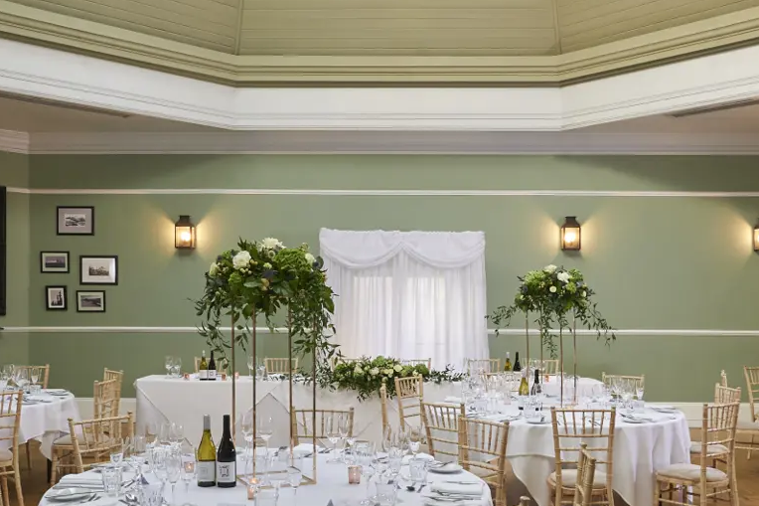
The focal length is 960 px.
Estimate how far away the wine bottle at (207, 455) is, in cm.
434.8
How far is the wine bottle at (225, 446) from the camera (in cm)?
429.9
